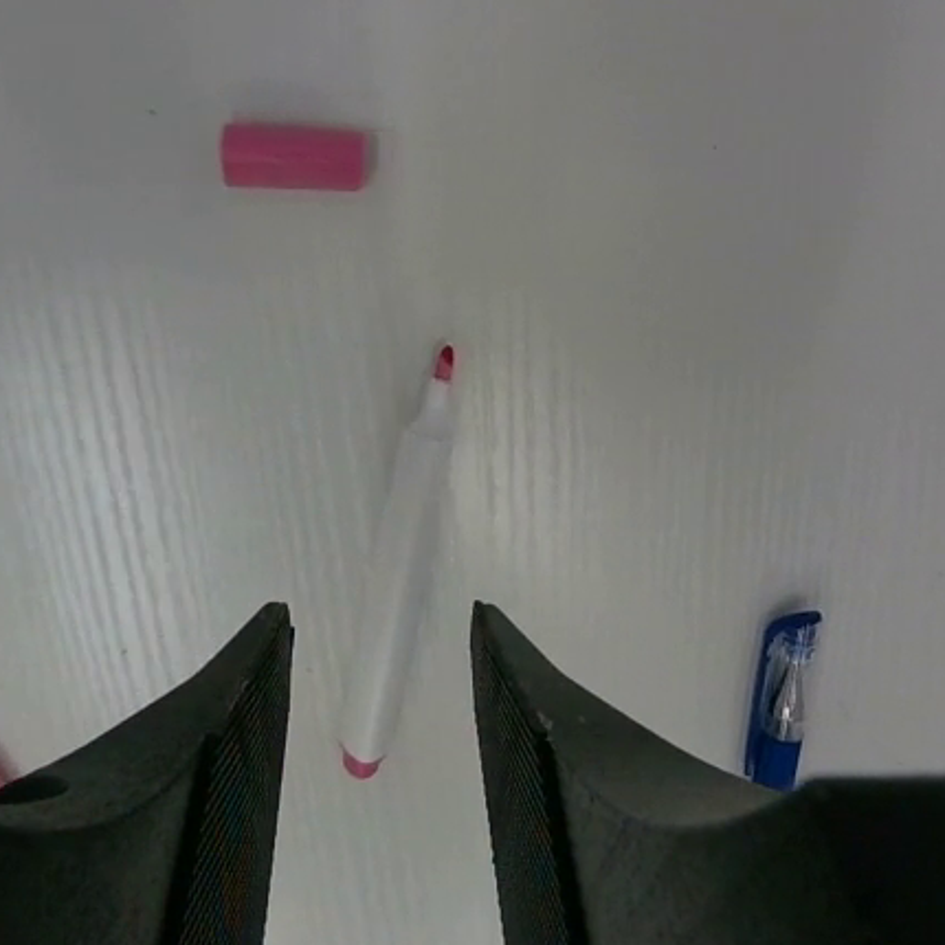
(1) Does the end effector need a leftward or rightward shift to align with the blue pen at (790,638)?
[A] left
[B] right
Solution: B
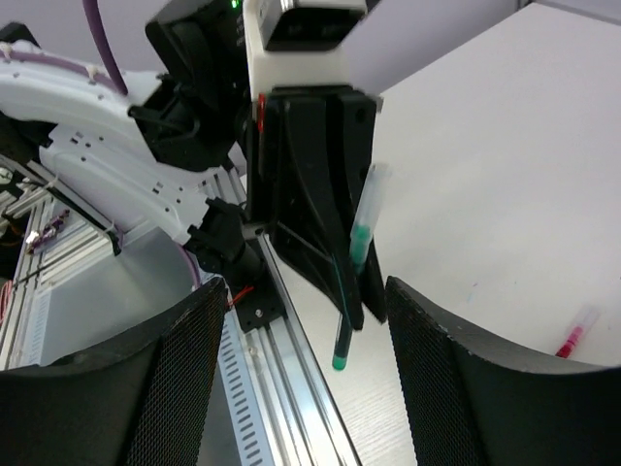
(2) Does the end effector need a leftward or rightward shift to align with the green pen at (367,214)?
[A] right
[B] left
Solution: A
